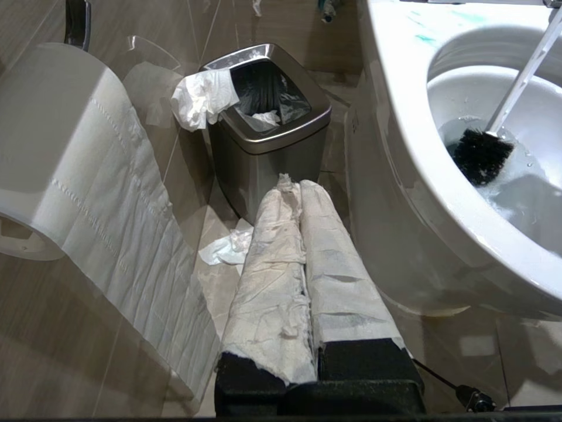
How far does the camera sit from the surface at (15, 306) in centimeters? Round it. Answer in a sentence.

From the look of it, the surface at (15, 306) is 29 cm from the camera.

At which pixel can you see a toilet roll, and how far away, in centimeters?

(48, 147), 18 cm

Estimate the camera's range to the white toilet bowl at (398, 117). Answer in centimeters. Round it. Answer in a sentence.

The camera is separated from the white toilet bowl at (398, 117) by 47 cm.

